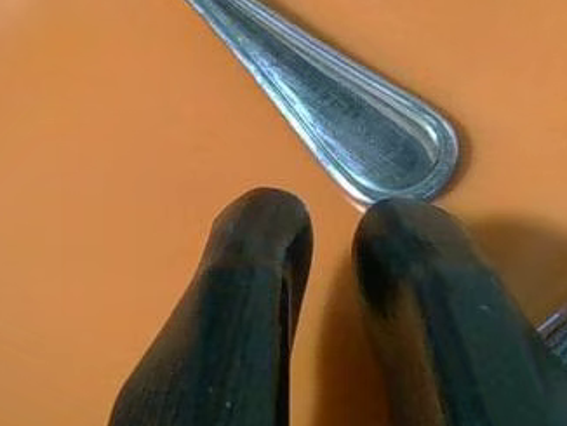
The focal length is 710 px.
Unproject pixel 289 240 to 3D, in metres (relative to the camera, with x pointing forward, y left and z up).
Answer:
(0.087, -0.001, -0.003)

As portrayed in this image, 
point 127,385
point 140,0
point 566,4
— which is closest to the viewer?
point 127,385

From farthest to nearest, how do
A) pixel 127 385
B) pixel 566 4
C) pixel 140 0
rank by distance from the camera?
1. pixel 140 0
2. pixel 566 4
3. pixel 127 385

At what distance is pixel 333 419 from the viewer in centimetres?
9.8

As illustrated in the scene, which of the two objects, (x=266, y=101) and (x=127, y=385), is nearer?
(x=127, y=385)

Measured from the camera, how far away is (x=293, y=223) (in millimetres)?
91

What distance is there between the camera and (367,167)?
0.12 m

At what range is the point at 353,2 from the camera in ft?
0.44

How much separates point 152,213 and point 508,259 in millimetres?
62

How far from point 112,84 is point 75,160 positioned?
0.059ft

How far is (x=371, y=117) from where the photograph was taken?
119mm

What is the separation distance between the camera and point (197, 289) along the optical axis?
77 millimetres

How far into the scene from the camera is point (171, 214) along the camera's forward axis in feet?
0.41

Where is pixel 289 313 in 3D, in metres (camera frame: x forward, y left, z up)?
(0.083, -0.001, -0.012)

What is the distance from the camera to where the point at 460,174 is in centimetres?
11.3

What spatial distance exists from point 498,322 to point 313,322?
4.0 centimetres

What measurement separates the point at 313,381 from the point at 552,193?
1.80 inches

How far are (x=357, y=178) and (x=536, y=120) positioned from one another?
30 mm

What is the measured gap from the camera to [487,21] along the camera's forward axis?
4.85 inches

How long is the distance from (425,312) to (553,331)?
44 mm

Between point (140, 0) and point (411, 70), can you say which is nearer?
point (411, 70)

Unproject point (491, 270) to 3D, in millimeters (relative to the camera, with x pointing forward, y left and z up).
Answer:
(81, -23, -6)

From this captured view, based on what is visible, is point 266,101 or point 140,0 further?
point 140,0
